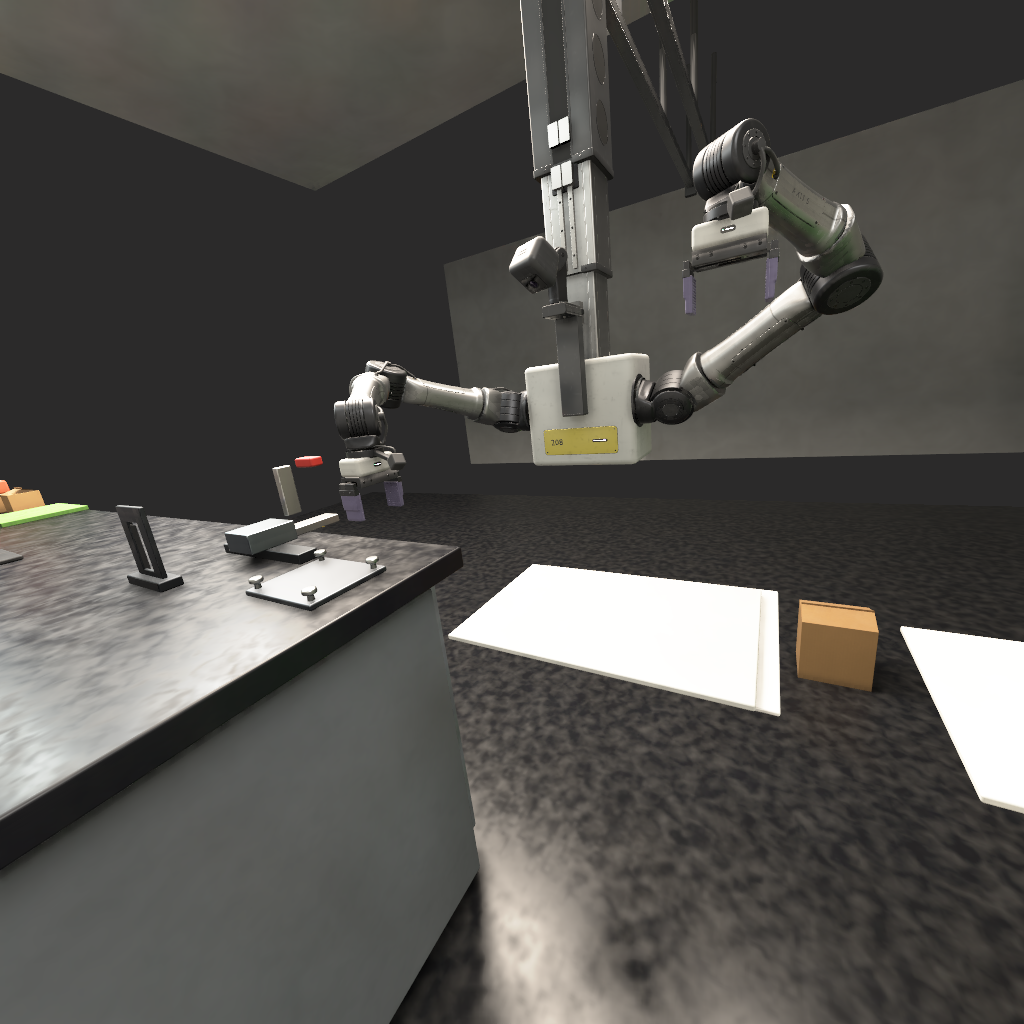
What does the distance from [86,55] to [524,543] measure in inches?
170.48

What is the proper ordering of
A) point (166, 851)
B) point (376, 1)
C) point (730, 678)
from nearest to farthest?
1. point (730, 678)
2. point (166, 851)
3. point (376, 1)

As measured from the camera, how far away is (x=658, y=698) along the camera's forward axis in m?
1.781

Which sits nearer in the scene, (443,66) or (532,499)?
(443,66)

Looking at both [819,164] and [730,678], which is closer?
[730,678]

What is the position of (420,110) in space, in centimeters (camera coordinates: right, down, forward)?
(-75.9, -333.1, 359.7)

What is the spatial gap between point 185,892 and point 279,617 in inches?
14.31

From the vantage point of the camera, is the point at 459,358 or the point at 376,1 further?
the point at 459,358

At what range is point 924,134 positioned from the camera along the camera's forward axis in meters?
4.547

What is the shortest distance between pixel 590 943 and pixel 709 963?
0.860 ft

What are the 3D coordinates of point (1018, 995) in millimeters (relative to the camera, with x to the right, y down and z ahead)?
(1015, 969, 869)

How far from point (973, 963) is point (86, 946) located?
62.70 inches

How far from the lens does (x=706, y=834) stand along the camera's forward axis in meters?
1.238

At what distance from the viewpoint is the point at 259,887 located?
2.162 ft

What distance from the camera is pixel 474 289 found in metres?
7.577

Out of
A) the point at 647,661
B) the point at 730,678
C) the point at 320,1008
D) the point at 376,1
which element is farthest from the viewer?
the point at 376,1

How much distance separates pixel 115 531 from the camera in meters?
1.562

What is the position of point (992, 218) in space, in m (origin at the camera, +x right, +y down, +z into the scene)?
(4.965, -3.033, 4.480)

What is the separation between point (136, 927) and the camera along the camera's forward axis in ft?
1.733

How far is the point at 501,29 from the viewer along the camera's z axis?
2.891 meters

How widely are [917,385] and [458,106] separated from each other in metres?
5.760

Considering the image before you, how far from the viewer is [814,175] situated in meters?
5.047

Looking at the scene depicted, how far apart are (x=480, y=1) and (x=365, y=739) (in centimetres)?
402.3
